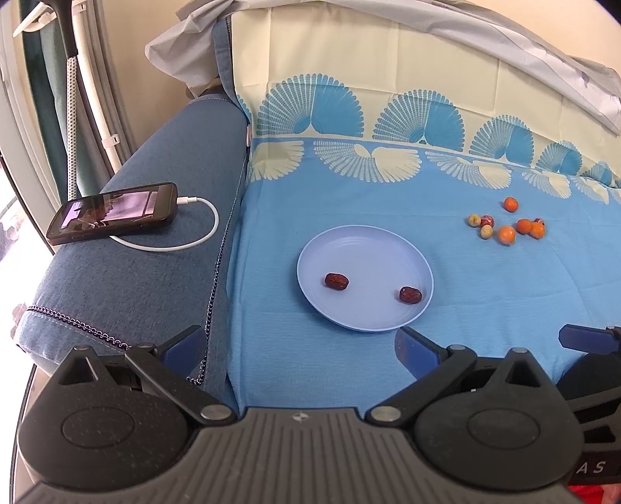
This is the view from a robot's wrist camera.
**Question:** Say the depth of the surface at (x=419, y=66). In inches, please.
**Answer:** Approximately 22.3 in.

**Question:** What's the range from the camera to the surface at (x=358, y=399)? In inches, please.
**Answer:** 11.8 in or so.

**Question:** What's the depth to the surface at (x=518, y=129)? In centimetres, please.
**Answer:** Close to 63.3 cm.

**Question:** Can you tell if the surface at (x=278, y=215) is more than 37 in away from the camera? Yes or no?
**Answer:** No

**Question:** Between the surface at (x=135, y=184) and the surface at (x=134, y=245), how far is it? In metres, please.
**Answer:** 0.122 m or so.

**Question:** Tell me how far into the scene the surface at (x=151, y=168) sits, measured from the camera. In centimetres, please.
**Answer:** I'd estimate 35.5 cm.

